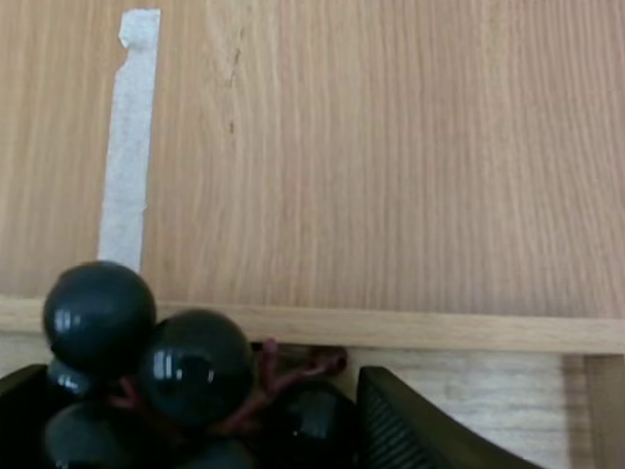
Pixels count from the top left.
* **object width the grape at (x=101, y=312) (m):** 0.018
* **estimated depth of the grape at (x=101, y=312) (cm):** 8.8
